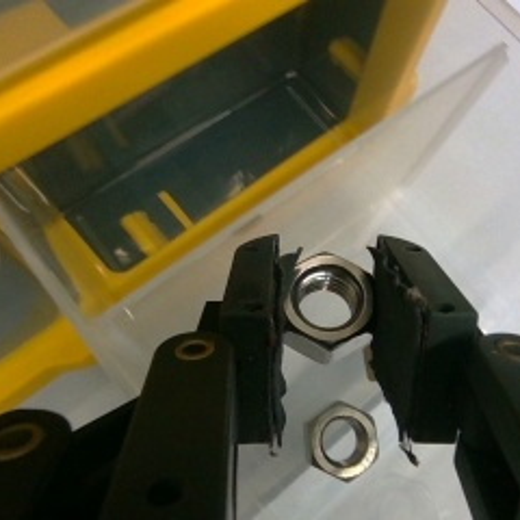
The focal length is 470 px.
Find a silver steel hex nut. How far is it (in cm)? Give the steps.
Pixel: (326, 274)
Edge pixels: (311, 358), (344, 260)
Size in the image = √((344 − 311)² + (358 − 260)²) = 103 px
Physical size ≈ 2.2 cm
Depth = focal length × physical size ÷ size in the image = 470 × 2.2 ÷ 103 = 10.0 cm
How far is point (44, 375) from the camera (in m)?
0.154
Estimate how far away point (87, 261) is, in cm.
16.1
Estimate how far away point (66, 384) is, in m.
0.172
